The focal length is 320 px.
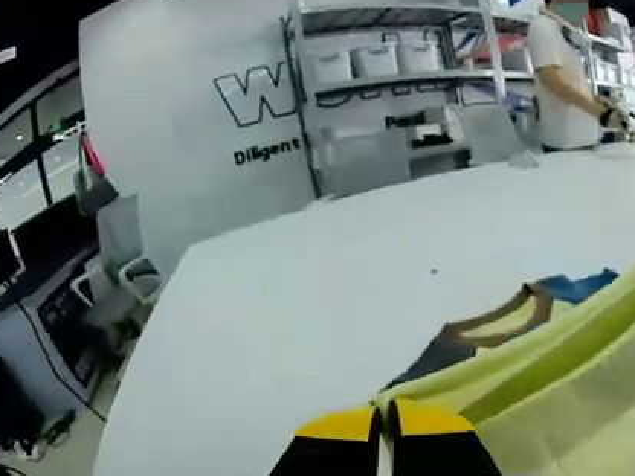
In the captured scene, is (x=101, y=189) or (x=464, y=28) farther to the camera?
(x=464, y=28)

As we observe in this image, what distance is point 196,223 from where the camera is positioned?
2485 mm

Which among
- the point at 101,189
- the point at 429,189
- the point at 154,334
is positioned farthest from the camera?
the point at 101,189

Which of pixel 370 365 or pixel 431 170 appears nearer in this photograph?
pixel 370 365

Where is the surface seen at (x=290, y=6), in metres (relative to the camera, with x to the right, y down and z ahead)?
(-0.246, -1.492, 1.713)

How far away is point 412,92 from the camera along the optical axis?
263.1cm

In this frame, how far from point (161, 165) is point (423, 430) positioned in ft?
8.661

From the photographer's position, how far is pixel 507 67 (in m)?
2.266

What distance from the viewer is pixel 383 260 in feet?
1.694

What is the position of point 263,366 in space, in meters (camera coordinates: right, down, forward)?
(-0.065, 0.142, 0.340)

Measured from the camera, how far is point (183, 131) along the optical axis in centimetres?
230.8

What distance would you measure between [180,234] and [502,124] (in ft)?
8.351

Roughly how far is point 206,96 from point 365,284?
7.841 ft

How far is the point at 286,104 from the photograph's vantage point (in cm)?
246.4

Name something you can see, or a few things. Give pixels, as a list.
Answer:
- yellow-green cloth garment (597, 366)

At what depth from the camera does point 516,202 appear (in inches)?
24.62

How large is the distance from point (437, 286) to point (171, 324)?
0.425 meters

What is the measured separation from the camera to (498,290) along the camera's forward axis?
1.145ft
